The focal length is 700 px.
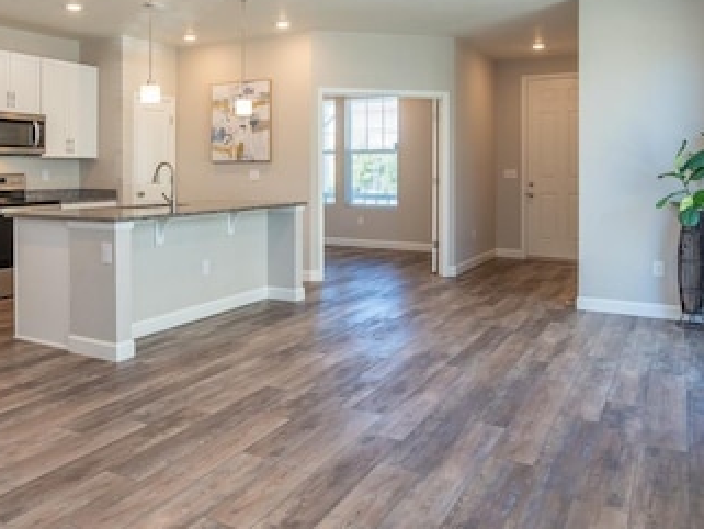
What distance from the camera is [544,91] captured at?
31.9 ft

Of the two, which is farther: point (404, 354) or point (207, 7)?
point (207, 7)

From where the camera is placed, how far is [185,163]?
829 cm

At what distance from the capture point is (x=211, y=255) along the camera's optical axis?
222 inches

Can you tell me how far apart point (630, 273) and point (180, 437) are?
14.5 feet

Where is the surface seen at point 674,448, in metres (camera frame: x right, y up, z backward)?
(1.36, -0.78, -3.31)

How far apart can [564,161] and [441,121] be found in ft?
7.74

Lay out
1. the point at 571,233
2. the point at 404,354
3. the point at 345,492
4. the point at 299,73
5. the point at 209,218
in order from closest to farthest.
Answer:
1. the point at 345,492
2. the point at 404,354
3. the point at 209,218
4. the point at 299,73
5. the point at 571,233

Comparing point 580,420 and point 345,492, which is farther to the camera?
point 580,420

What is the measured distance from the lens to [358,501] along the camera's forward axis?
264cm

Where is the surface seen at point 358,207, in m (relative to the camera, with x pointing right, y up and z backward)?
(0.06, 0.90, -11.04)

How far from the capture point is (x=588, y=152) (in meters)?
6.31

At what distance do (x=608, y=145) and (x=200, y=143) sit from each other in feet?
14.5

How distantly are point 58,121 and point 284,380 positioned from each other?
14.9 feet

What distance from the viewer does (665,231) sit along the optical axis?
6.16m

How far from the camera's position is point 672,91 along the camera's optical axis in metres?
6.02

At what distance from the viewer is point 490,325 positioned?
18.5ft

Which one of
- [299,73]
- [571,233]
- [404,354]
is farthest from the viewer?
[571,233]

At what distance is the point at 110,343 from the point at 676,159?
15.1ft

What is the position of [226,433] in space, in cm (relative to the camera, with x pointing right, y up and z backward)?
(-58, -77, -321)

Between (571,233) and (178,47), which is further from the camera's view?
(571,233)

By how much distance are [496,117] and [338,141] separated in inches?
97.1

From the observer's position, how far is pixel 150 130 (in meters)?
7.82
